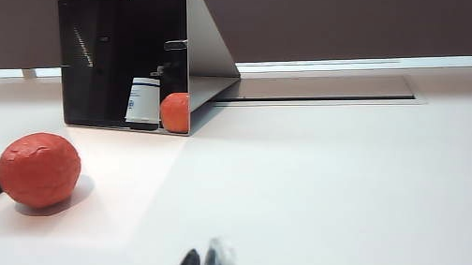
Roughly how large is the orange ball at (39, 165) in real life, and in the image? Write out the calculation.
Actual span ≈ 6.9 cm
Edge pixels: (25, 203), (51, 134)
Span in the image = √((51 - 25)² + (203 - 134)²) = 74 px
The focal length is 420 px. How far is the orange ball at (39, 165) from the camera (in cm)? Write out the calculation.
Depth = focal length × actual span / span in the image = 420 × 6.9 / 74 = 39.2 cm
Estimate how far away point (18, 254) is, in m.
0.37
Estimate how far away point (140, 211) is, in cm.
41.5
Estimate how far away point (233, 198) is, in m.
0.42
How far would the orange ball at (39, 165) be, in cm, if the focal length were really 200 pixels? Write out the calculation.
Depth = focal length × actual span / span in the image = 200 × 6.9 / 74 = 18.6 cm
